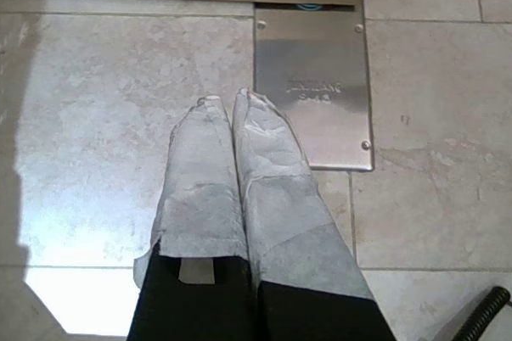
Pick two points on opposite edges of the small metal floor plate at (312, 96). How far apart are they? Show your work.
True size ≈ 22.3 cm
Opposite edges: (306, 4), (317, 168)
Apparent size = √((317 − 306)² + (168 − 4)²) = 164 px
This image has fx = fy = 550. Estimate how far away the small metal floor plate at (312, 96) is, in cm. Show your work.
Distance = focal length × true size / apparent size = 550 × 22.3 / 164 = 74.8 cm
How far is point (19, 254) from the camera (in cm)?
66.8
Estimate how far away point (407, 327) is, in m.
0.643
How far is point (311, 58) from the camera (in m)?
0.719
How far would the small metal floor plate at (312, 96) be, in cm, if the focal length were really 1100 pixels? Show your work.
Distance = focal length × true size / apparent size = 1100 × 22.3 / 164 = 149.6 cm
